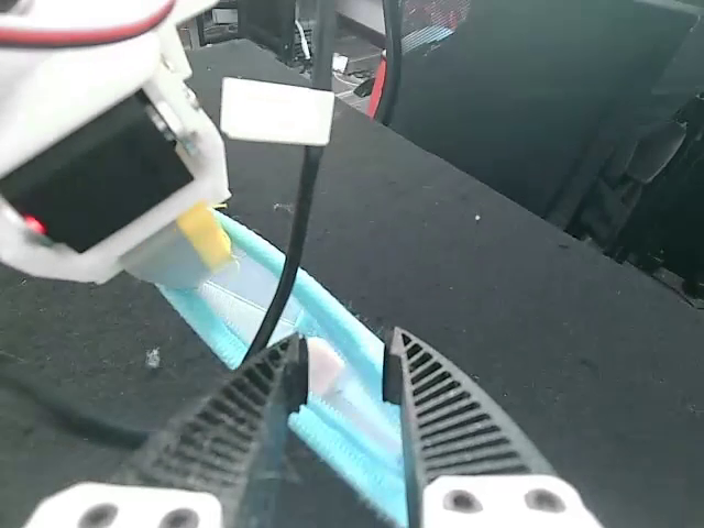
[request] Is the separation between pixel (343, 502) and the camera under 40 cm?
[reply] yes
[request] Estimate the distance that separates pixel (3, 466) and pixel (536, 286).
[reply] 36.0 cm
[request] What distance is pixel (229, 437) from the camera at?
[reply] 9.1 cm
